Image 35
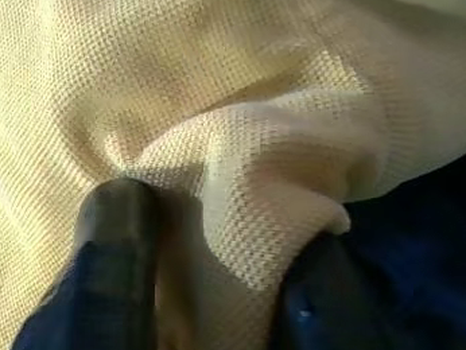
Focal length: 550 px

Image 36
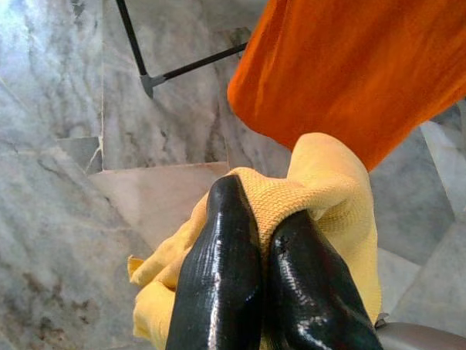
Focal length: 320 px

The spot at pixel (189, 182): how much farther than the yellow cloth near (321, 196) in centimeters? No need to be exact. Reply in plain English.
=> My estimate is 69 centimeters.
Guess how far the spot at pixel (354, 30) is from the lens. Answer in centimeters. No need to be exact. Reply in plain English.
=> I'd say 49 centimeters.
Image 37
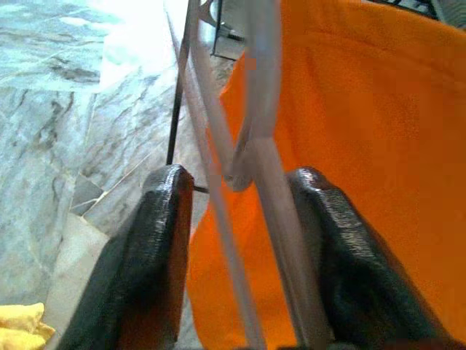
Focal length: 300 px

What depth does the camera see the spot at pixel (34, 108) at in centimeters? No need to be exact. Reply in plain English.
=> Around 95 centimeters.
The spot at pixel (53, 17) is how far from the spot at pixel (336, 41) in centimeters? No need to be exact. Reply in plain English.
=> That's roughly 140 centimeters.
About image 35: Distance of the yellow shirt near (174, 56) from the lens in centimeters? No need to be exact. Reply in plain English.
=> It's roughly 9 centimeters from the lens.
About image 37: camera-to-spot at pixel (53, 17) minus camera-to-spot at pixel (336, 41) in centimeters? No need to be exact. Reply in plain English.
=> 103 centimeters, approximately.
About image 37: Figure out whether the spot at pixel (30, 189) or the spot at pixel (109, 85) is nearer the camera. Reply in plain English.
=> Closer: the spot at pixel (30, 189)
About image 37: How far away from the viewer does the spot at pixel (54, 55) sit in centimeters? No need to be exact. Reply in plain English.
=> It's about 108 centimeters away.
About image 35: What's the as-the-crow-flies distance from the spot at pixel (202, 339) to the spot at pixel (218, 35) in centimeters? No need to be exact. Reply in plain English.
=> Approximately 5 centimeters.
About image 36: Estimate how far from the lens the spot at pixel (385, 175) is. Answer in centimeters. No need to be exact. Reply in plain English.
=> That's 89 centimeters.
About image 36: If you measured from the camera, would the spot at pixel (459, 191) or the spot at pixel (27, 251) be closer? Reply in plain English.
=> It's the spot at pixel (27, 251).
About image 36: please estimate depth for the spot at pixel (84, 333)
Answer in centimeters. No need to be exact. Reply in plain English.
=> It's 63 centimeters away.
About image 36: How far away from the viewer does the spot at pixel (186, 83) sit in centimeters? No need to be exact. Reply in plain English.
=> 87 centimeters.
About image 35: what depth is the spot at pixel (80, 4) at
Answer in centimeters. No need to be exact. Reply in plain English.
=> Around 10 centimeters.
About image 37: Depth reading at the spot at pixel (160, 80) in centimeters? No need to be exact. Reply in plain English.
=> It's 112 centimeters away.
